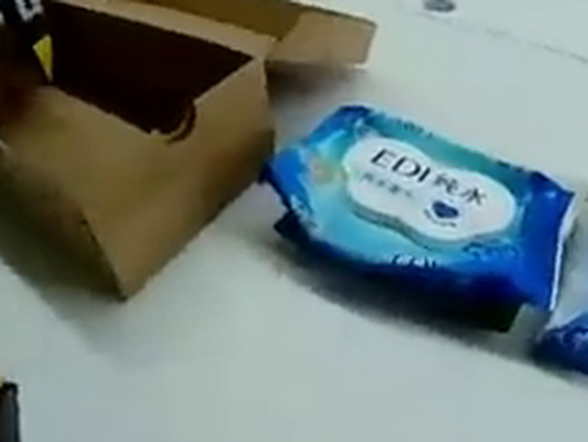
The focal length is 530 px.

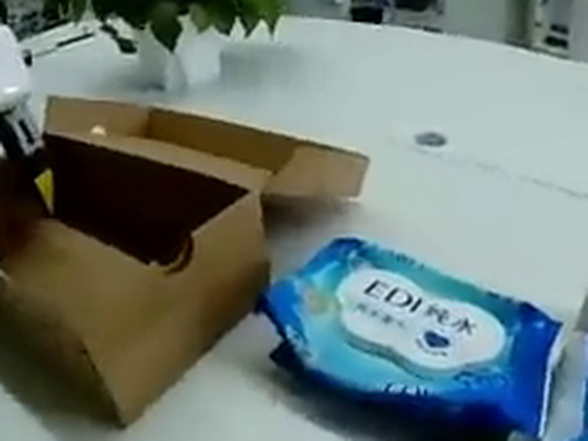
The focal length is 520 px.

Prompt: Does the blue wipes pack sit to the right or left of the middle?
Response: Right

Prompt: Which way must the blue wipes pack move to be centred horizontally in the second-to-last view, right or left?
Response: Left

